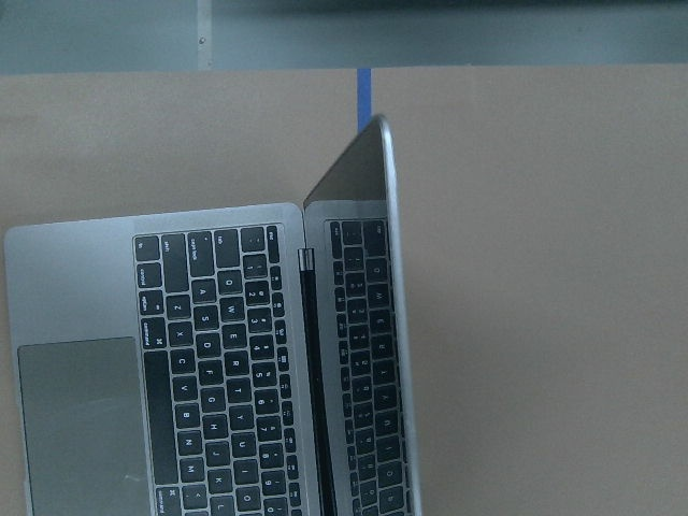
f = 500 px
The spot at (60,173) from the spot at (42,273), distance?
A: 76.5 centimetres
B: 35.3 centimetres
C: 7.5 centimetres
D: 16.3 centimetres
C: 7.5 centimetres
The spot at (605,288) is how far from the camera?
A: 35.9 centimetres
B: 64.4 centimetres
A: 35.9 centimetres
Range to the spot at (558,278)?
A: 61.6 centimetres
B: 105.4 centimetres
C: 36.0 centimetres
D: 21.0 centimetres
C: 36.0 centimetres
